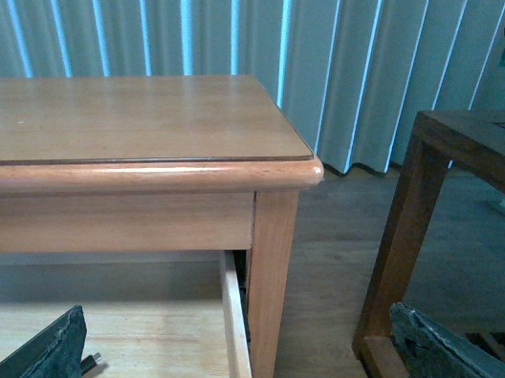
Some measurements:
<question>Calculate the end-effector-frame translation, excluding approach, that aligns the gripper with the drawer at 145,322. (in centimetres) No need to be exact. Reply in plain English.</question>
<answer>The move is 7 centimetres left and 23 centimetres down.</answer>
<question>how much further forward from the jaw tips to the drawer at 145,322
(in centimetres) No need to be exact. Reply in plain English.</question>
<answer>Around 24 centimetres to go.</answer>
